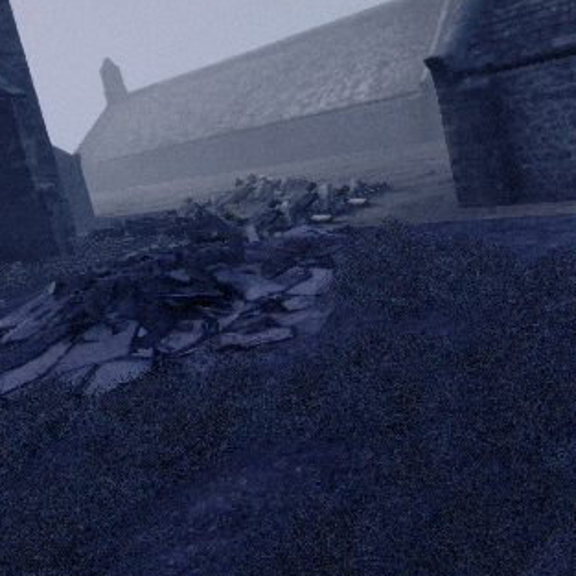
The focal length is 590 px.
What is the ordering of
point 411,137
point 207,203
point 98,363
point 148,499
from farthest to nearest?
point 411,137
point 207,203
point 98,363
point 148,499

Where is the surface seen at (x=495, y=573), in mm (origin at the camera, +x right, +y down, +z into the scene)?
(946, 1248, 2751)

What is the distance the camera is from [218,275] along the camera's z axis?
9.71 m

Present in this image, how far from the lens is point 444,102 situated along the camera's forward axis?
11.5 metres

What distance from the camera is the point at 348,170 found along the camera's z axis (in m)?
25.8

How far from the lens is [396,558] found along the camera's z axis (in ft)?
10.3

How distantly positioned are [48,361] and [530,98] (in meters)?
9.13

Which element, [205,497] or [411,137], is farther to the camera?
[411,137]

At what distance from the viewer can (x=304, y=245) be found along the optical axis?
10.9m

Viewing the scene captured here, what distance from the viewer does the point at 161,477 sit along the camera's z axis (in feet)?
16.6

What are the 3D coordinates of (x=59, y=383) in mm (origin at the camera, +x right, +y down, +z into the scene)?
(-2384, 943, 7216)

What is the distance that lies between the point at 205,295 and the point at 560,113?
7251 millimetres

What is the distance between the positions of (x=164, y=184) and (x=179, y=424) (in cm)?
4399

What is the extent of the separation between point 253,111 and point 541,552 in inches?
1630

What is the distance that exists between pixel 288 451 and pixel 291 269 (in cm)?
521

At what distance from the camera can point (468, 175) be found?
1182cm

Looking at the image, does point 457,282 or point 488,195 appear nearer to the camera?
point 457,282

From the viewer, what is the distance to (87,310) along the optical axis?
952cm

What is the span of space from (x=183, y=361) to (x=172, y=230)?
985cm

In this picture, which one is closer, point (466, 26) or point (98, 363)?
point (98, 363)

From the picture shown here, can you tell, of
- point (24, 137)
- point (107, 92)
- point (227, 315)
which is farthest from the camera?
point (107, 92)

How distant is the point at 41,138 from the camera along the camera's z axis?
801 inches

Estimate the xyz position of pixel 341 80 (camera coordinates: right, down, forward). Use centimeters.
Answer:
(336, -1323, 3572)
